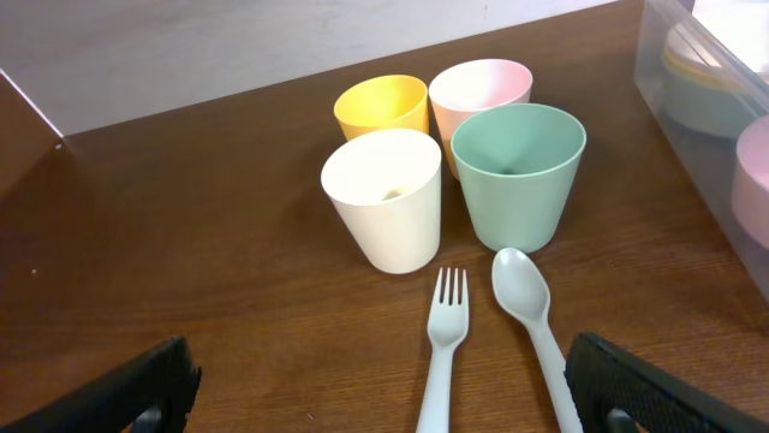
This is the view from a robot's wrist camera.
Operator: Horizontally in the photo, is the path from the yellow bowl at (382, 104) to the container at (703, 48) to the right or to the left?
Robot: Right.
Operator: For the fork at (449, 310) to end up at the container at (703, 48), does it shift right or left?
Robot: Right.
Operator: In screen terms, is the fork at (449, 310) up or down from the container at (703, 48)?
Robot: Down.
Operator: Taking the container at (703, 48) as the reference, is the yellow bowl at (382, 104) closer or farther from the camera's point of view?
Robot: Farther.
